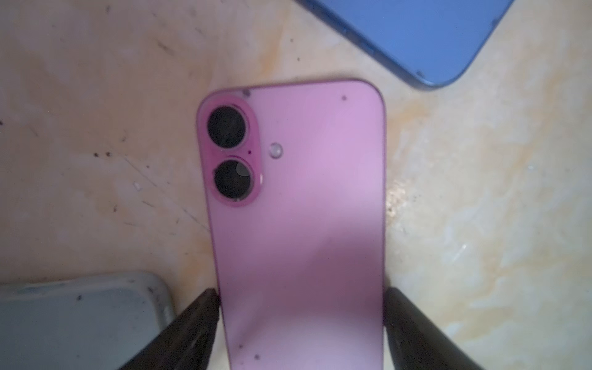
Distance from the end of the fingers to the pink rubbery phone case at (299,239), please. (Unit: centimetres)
3.1 cm
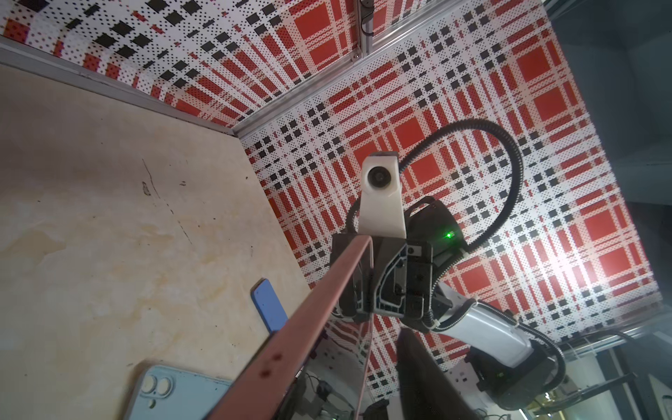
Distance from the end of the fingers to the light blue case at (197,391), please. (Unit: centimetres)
32.1 cm
